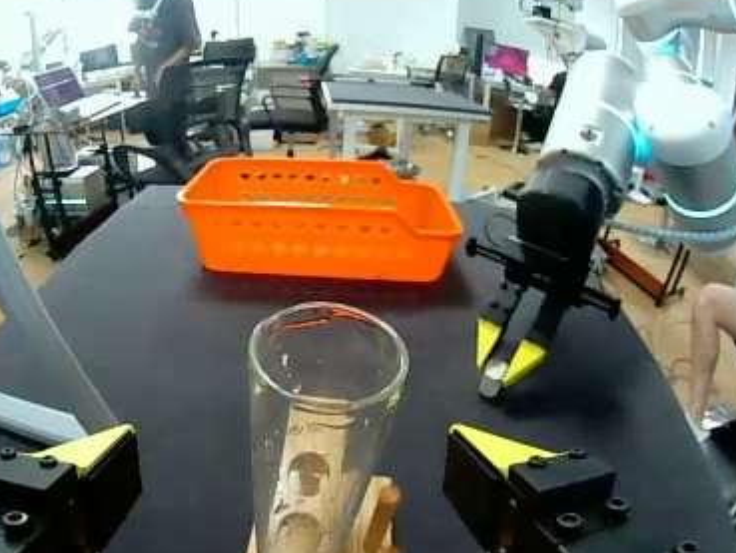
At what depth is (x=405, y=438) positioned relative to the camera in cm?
28.8

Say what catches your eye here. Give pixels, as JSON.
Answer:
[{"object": "clear glass test tube", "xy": [324, 438]}]

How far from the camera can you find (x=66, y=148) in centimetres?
214.3

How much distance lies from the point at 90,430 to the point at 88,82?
5.656 meters

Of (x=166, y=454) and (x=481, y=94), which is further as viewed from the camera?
(x=481, y=94)

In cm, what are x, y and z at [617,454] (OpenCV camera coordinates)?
(20.9, 13.9, 27.9)

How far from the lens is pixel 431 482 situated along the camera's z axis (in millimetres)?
257

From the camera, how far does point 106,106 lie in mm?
1618

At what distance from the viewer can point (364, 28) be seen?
14.374ft

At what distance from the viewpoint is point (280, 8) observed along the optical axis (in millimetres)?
4165

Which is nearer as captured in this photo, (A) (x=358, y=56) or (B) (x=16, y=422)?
(B) (x=16, y=422)

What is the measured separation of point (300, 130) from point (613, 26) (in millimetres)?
5146

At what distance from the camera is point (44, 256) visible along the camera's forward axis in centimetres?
179.8

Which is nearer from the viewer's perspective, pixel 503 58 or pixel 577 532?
pixel 577 532

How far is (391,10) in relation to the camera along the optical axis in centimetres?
430.6

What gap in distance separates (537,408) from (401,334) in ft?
0.459

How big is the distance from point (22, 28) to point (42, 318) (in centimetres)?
611.6

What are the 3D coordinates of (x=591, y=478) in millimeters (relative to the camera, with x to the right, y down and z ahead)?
(48, 40, 71)
